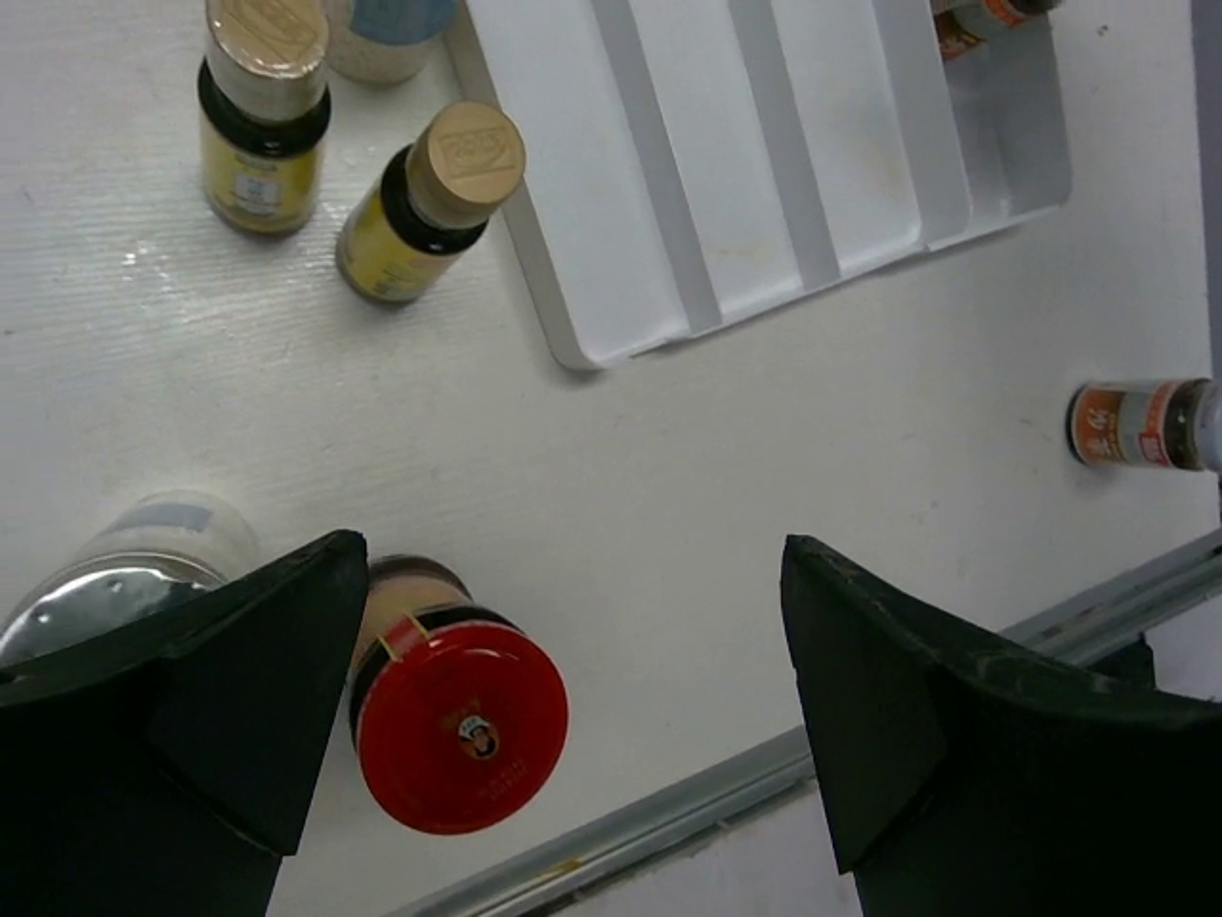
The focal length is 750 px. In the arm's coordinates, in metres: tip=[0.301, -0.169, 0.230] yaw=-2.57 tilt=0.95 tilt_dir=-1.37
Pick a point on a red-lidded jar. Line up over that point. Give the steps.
Red-lidded jar: at (461, 702)
Where the gripper would land: (377, 492)
Gap right in the picture ≈ 0.001 m
Gap up in the picture ≈ -0.057 m
Picture right, in the arm's axes = (cos(yaw), sin(yaw)) = (cos(-2.57), sin(-2.57)) = (-0.841, -0.541)
Picture up, in the arm's axes = (-sin(yaw), cos(yaw)) = (0.541, -0.841)
Move = gap right × picture right + gap up × picture up = 0.001 × (-0.841, -0.541) + (-0.057) × (0.541, -0.841) = (-0.032, 0.047) m
Goal = tip + move = (0.301, -0.169) + (-0.032, 0.047) = (0.269, -0.122) m
Distance to move = √((-0.032)² + 0.047²) = 0.057 m
Lined up to begin with (within 0.02 m)? 0.057 ≥ 0.02, so no
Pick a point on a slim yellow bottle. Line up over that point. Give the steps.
Slim yellow bottle: at (426, 211)
Where the gripper would land: (377, 492)
Gap right in the picture ≈ -0.008 m (measured in the arm's xy plane; from this camera angle, the point appears right of the landing spot)
Gap up in the picture ≈ 0.089 m
Picture right, in the arm's axes = (cos(yaw), sin(yaw)) = (cos(-2.57), sin(-2.57)) = (-0.841, -0.541)
Picture up, in the arm's axes = (-sin(yaw), cos(yaw)) = (0.541, -0.841)
Move = gap right × picture right + gap up × picture up = -0.008 × (-0.841, -0.541) + 0.089 × (0.541, -0.841) = (0.055, -0.071) m
Goal = tip + move = (0.301, -0.169) + (0.055, -0.071) = (0.356, -0.240) m
Distance to move = √(0.055² + (-0.071)²) = 0.090 m
Lined up to begin with (within 0.02 m)? 0.090 ≥ 0.02, so no
